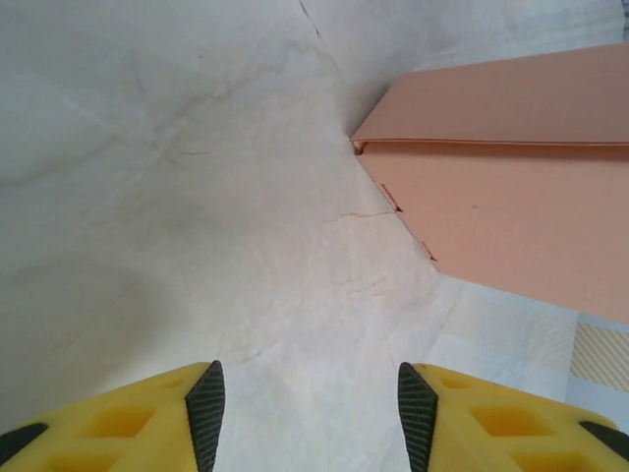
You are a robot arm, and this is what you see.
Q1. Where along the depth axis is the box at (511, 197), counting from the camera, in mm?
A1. 118 mm

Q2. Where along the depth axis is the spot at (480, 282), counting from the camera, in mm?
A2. 191 mm

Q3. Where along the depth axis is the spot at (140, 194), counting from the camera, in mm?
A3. 94 mm

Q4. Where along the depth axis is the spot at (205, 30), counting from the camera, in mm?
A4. 101 mm

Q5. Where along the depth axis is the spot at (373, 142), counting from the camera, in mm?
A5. 143 mm

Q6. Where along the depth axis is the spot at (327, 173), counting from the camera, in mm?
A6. 141 mm

